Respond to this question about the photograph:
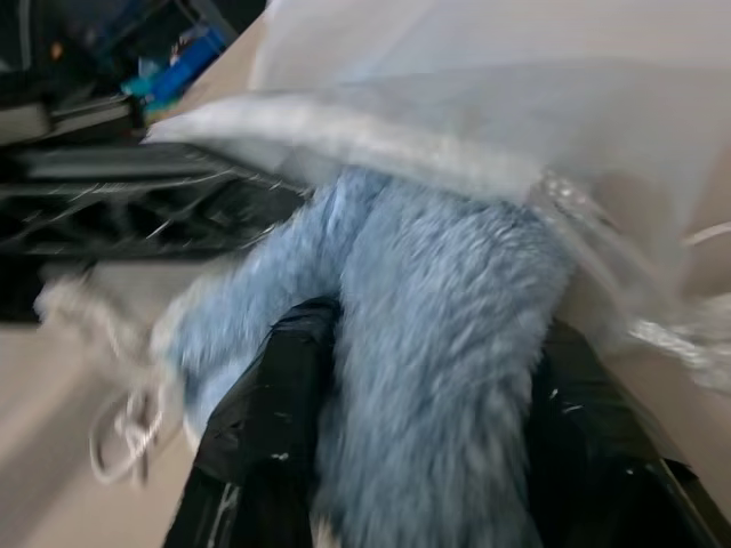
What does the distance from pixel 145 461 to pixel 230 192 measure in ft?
0.461

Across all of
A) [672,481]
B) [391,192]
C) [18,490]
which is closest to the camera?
[672,481]

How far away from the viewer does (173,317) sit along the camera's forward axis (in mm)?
99

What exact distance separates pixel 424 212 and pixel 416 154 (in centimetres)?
1.1

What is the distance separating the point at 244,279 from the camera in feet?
0.310

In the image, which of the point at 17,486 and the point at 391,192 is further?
the point at 17,486

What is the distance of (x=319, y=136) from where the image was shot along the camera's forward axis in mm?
87

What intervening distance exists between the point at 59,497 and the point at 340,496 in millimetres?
200

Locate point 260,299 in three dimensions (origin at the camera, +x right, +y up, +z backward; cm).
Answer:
(-2.0, -0.5, -9.2)

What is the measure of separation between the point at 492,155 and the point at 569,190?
1.2cm

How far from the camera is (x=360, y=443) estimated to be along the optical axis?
2.44 inches

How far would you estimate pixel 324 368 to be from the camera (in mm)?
68

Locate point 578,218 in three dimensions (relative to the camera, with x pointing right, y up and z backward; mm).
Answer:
(32, 8, -67)

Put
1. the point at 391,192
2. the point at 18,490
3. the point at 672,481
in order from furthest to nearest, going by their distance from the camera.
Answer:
the point at 18,490 > the point at 391,192 > the point at 672,481

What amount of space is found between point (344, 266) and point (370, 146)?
2.2cm

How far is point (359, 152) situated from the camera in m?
0.082

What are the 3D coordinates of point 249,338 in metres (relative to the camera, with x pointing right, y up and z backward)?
(-0.022, -0.013, -0.091)

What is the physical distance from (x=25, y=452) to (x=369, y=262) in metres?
0.252

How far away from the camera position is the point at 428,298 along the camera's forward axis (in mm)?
65

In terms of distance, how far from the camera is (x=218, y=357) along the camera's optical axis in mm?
94

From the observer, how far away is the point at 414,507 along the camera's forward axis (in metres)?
0.056

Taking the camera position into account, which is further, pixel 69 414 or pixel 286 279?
pixel 69 414

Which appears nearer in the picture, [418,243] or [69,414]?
[418,243]
